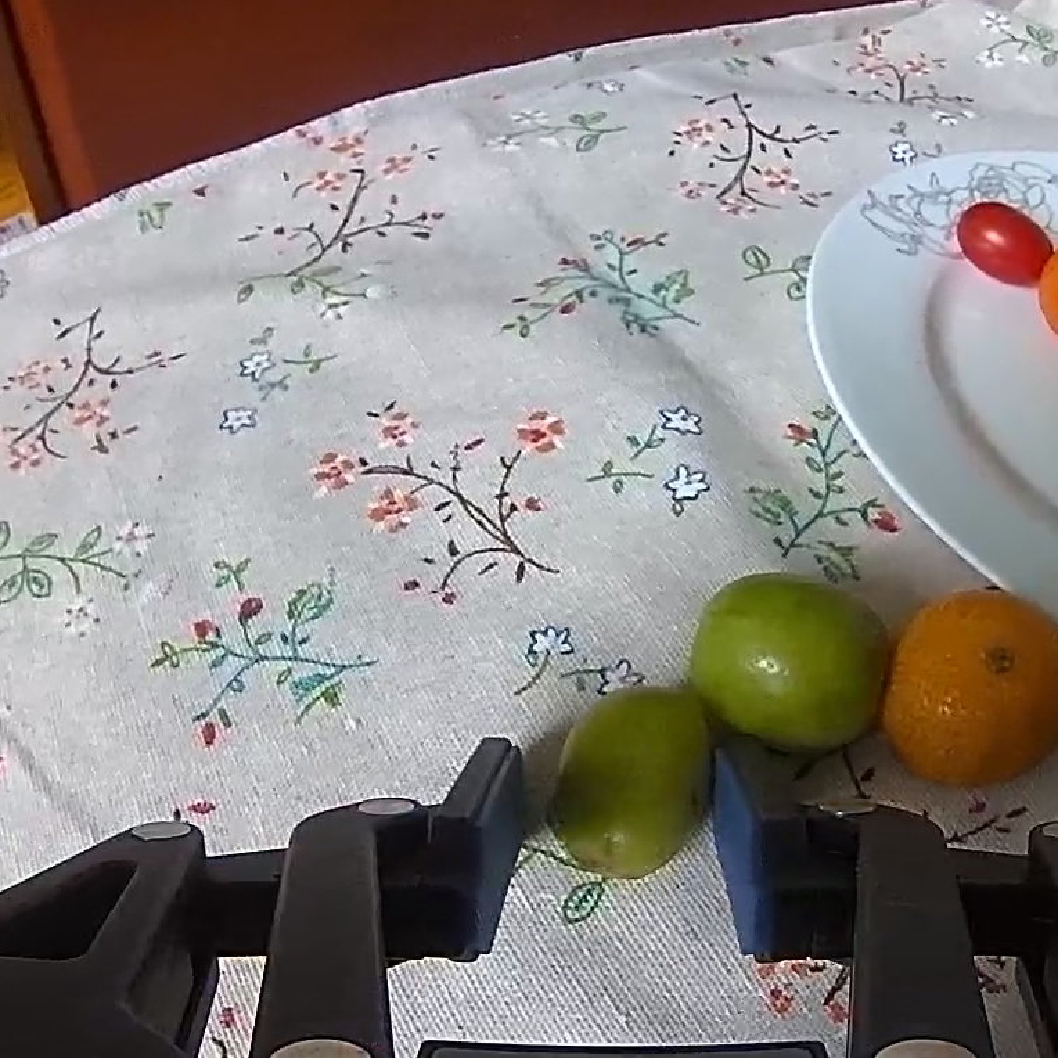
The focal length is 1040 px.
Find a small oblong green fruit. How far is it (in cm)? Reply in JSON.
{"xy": [633, 778], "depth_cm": 15.3}
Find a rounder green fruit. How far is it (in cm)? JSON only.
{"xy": [790, 659], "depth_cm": 16.1}
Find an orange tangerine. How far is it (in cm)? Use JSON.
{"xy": [978, 686], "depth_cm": 15.8}
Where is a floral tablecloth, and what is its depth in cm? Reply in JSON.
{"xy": [208, 460], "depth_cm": 22.1}
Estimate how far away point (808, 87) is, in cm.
34.1
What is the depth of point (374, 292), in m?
0.26
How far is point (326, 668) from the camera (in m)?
0.19
